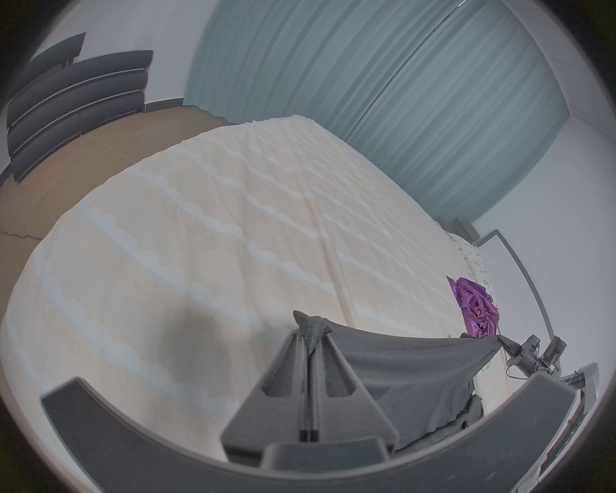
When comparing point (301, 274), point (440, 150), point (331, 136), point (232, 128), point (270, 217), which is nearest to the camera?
point (301, 274)

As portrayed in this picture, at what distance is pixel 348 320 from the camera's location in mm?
193

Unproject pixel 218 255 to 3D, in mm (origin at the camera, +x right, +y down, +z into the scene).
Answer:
(-92, 10, 158)

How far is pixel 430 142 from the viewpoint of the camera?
43.29 inches

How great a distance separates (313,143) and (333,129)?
90.5cm

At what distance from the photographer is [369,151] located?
1.28 metres

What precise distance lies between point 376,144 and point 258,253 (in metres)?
1.51

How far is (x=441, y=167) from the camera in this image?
3.977 feet

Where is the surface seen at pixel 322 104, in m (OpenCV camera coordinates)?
(0.126, -1.163, 1.107)

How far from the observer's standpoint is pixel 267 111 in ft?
4.00

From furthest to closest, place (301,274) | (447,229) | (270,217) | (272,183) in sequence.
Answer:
(447,229) > (272,183) > (270,217) > (301,274)

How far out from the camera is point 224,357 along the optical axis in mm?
110

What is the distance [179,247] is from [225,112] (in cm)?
188.6

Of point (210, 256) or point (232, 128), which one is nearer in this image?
point (210, 256)

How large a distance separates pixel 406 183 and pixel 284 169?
1.52 m

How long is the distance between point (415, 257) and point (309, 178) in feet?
1.21

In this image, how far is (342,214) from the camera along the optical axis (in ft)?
1.12

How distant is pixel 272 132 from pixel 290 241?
15.42 inches

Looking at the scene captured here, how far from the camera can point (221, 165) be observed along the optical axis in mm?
234

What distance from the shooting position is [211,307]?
128 mm

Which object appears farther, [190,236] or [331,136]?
[331,136]

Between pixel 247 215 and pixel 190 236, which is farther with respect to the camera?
pixel 247 215

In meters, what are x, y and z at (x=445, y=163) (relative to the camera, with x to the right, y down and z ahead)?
(1.285, -0.774, 1.177)
